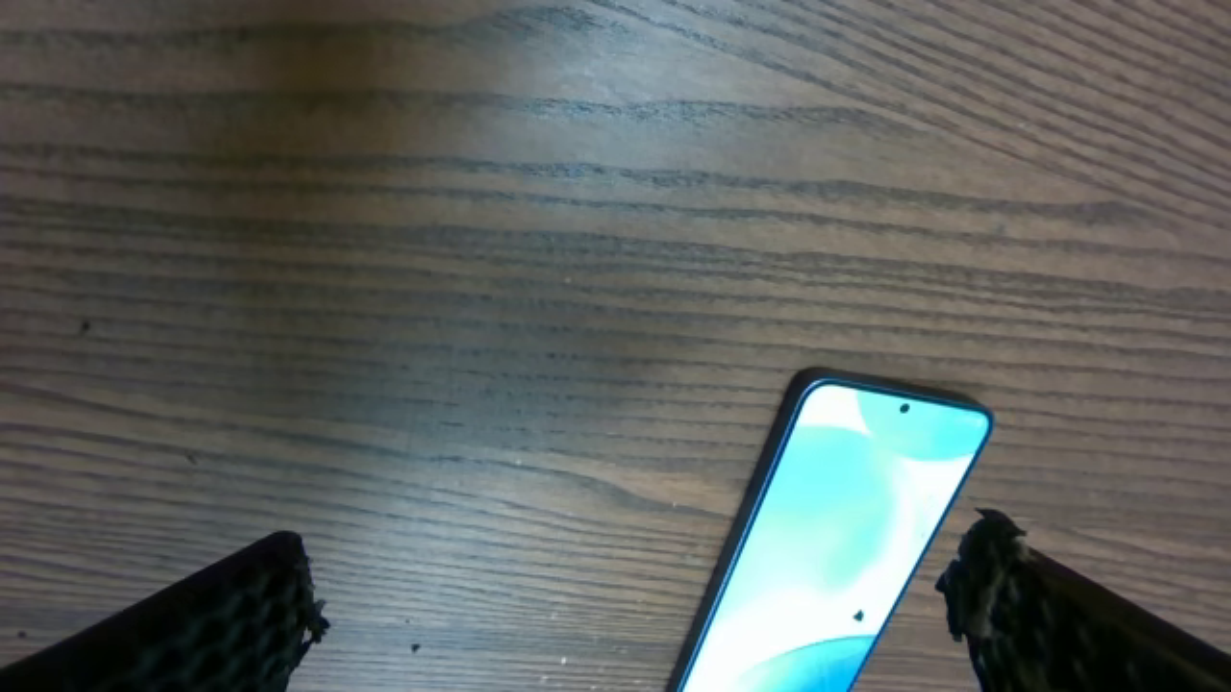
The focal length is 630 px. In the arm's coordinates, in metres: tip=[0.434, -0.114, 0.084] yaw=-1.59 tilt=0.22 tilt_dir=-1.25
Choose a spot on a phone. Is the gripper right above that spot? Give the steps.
Phone: pixel (874, 444)
Going straight down, the gripper lands at: (546, 350)
Error right in the image: about 0.106 m
Error up in the image: about -0.038 m
Image right, in the arm's axes = (cos(yaw), sin(yaw)) = (cos(-1.59), sin(-1.59)) = (-0.019, -1.000)
Image up, in the arm's axes = (-sin(yaw), cos(yaw)) = (1.000, -0.019)
Move = error right * image right + error up * image up = 0.106 * (-0.019, -1.000) + (-0.038) * (1.000, -0.019) = (-0.040, -0.105) m
Goal = tip + move = (0.434, -0.114) + (-0.040, -0.105) = (0.394, -0.219) m
Length of the move = sqrt((-0.040)^2 + (-0.105)^2) = 0.112 m
Lined up (within 0.02 m)? 0.112 >= 0.02, so no
